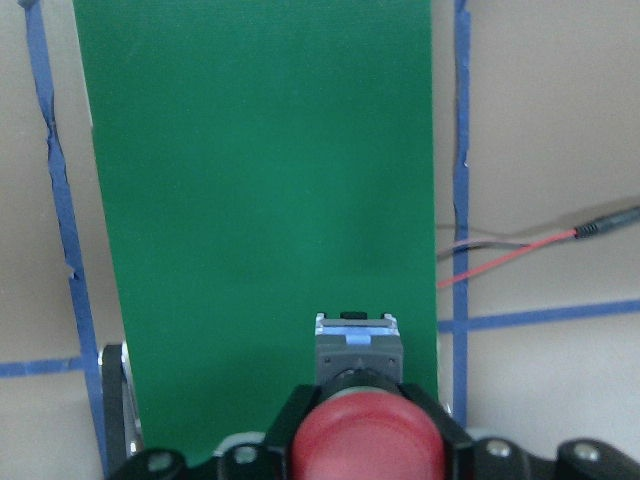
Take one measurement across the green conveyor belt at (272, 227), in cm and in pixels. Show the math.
Actual span ≈ 14.6 cm
Endpoints: (109, 231), (433, 225)
Apparent span = √((433 - 109)² + (231 - 225)²) = 324 px
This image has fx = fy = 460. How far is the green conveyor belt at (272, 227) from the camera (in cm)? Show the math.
Distance from the camera = focal length · actual span / apparent span = 460 · 14.6 / 324 = 20.7 cm
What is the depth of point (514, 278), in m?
0.302
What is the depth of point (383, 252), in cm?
21.7
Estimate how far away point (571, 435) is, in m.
0.331
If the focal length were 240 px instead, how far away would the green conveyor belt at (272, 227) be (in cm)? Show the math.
Distance from the camera = focal length · actual span / apparent span = 240 · 14.6 / 324 = 10.8 cm
